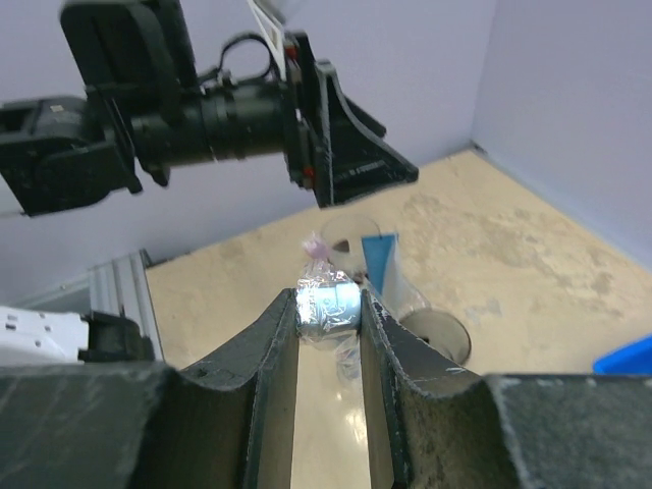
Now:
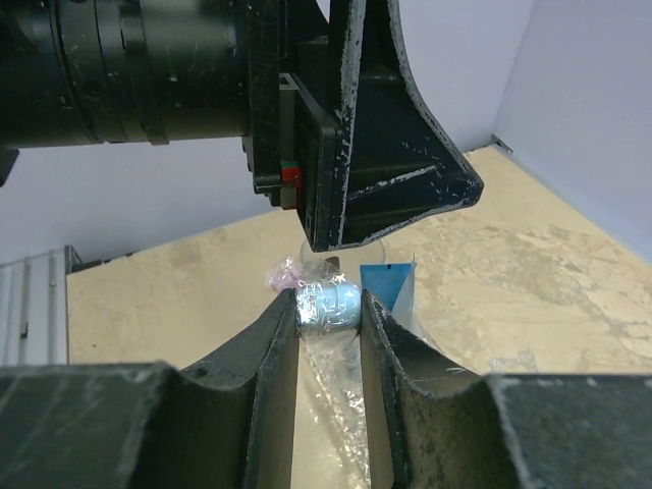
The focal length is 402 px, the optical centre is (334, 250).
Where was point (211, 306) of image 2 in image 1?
[255, 285]
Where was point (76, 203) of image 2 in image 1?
[149, 216]
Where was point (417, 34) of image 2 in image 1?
[398, 69]
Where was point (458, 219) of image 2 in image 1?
[442, 210]
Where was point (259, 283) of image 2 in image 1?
[289, 267]
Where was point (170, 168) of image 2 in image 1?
[217, 185]
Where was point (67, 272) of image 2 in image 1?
[144, 269]
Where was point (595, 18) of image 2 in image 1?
[533, 48]
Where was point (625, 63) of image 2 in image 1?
[558, 80]
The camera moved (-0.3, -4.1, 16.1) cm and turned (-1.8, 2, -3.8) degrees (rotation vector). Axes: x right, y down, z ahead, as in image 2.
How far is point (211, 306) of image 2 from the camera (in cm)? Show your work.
Same point in image 1: (255, 285)
Lens distortion: small
With the camera's turn undone = (255, 285) rotated by (1.8, -2, 3.8) degrees = (239, 267)
Shift in y = 267 - 306 = -39 px
Pixels from centre = 267 - 250 = 17 px
Depth = (focal length · move down - pixels from centre · move ahead) / shift = (402 · (-4.1) - 17 · 16.1) / (-39) = (-1648.2 - 273.7) / (-39) = -1921.9 / (-39) = 49.3 cm
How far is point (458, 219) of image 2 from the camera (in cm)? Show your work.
Same point in image 1: (442, 210)
Lens distortion: small
With the camera's turn undone = (442, 210) rotated by (1.8, -2, 3.8) degrees = (430, 204)
Shift in x = 430 - 458 = -28 px
Pixels from centre = 430 - 334 = 96 px
Depth = (focal length · move right - pixels from centre · move ahead) / shift = (402 · (-0.3) - 96 · 16.1) / (-28) = (-120.6 - 1545.6) / (-28) = -1666.2 / (-28) = 59.5 cm
